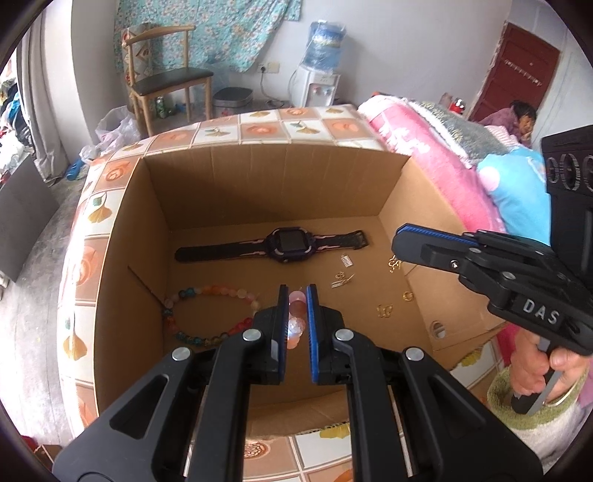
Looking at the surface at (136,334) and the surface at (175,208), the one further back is the surface at (175,208).
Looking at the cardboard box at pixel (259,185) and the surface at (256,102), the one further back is the surface at (256,102).
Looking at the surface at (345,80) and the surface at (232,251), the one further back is the surface at (345,80).
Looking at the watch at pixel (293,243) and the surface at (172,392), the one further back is the watch at pixel (293,243).
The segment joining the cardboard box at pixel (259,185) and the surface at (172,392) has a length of 8.5 inches.
